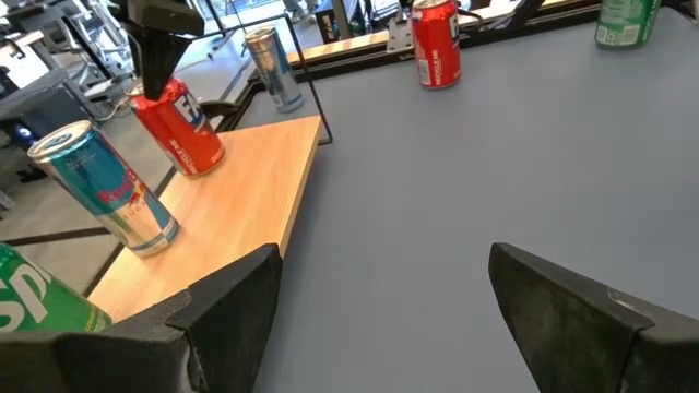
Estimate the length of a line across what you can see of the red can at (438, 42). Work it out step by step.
Physical size: about 6.4 cm
Endpoints: (414, 44), (458, 42)
Size in pixels = sqrt((458 - 414)^2 + (44 - 42)^2) = 44 px
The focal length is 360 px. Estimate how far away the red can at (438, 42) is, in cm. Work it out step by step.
Depth = focal length * physical size / size in pixels = 360 * 6.4 / 44 = 52.4 cm
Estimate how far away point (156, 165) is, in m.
2.514
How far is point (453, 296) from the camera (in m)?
0.300
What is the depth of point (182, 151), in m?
0.436
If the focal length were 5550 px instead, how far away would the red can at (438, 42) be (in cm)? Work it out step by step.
Depth = focal length * physical size / size in pixels = 5550 * 6.4 / 44 = 807.3 cm
